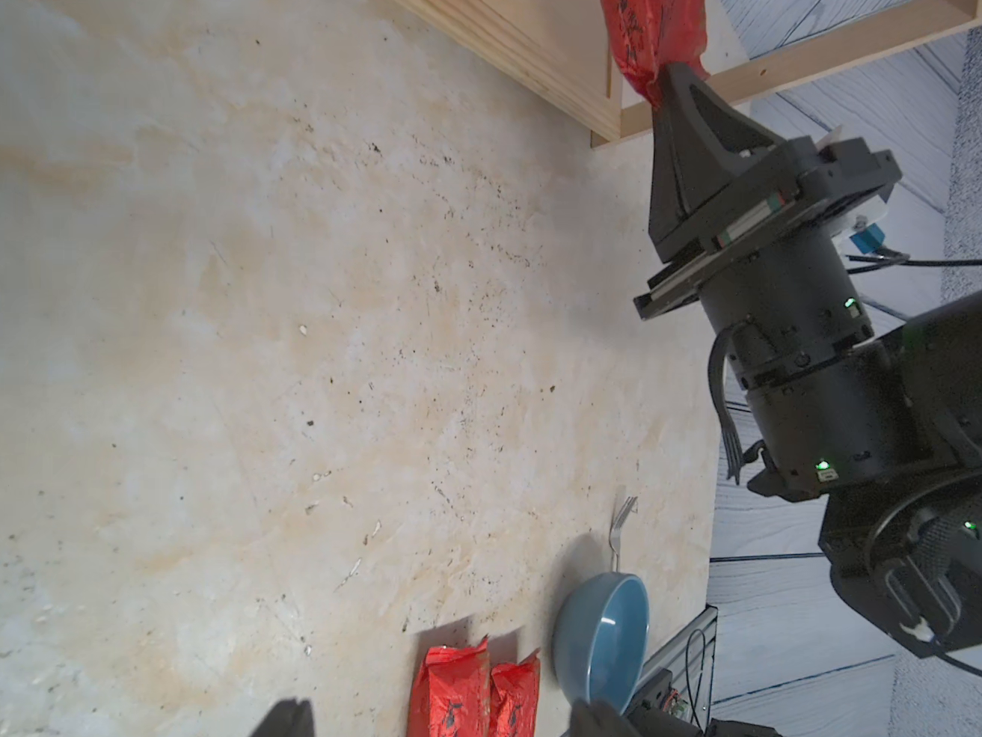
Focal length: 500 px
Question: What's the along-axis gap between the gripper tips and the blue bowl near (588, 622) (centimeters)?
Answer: 22.1

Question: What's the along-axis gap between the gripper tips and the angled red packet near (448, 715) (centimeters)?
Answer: 12.8

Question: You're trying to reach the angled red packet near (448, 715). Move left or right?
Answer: right

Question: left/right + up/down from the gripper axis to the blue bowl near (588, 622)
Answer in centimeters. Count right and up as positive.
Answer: (12.3, -21.1)

